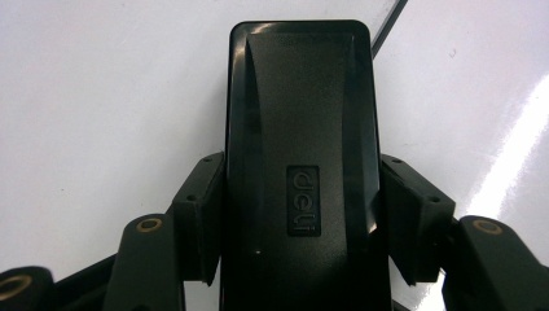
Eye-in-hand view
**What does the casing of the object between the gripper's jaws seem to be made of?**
Hard plastic

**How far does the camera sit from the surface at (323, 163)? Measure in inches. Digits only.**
3.2

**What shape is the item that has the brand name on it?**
A rectangle with rounded corners

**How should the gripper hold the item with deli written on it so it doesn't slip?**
Grip it firmly by its two long sides

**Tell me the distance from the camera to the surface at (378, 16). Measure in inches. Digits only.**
5.1

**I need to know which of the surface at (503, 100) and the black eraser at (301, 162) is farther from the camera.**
surface at (503, 100)

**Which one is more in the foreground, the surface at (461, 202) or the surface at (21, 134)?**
surface at (461, 202)

